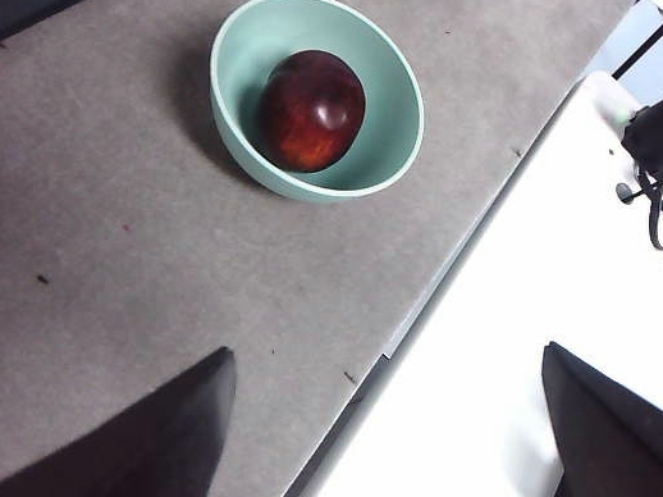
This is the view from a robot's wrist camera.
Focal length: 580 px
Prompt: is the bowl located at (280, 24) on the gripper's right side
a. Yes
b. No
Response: b. No

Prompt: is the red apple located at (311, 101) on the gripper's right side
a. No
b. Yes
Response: a. No

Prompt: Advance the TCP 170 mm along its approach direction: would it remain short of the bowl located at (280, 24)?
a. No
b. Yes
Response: b. Yes

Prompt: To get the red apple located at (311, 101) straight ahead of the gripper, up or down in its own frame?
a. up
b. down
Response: a. up

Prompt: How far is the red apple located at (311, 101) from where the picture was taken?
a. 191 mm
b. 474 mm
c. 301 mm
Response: c. 301 mm

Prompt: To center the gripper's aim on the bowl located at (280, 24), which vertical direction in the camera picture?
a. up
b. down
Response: a. up

